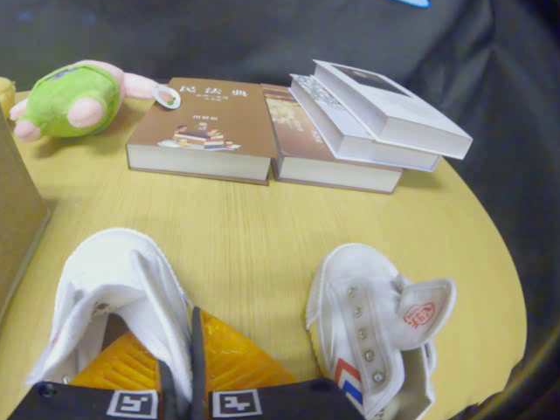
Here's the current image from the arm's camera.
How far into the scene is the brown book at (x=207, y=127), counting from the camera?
about 12.4 inches

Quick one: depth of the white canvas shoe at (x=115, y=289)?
about 3.9 inches

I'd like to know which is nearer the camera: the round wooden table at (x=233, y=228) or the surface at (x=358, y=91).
the round wooden table at (x=233, y=228)

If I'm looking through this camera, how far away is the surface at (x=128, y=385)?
about 2.7 inches

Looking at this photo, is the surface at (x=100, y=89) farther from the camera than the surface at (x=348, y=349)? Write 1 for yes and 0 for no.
1

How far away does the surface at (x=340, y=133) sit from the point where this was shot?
about 12.0 inches

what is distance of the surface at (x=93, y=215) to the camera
about 8.8 inches

